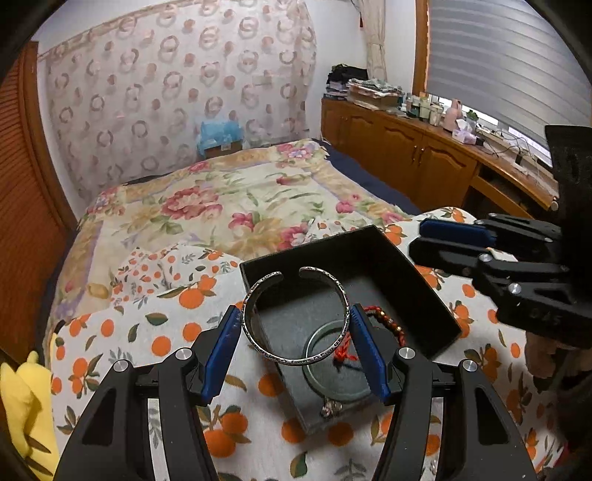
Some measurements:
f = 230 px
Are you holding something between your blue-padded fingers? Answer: Yes, you are.
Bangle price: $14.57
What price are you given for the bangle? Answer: The bangle's price is $14.57.
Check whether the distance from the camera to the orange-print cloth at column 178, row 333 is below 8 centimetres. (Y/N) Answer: N
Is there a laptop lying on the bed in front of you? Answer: No, there isn't.
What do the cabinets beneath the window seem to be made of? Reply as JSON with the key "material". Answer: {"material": "wood"}
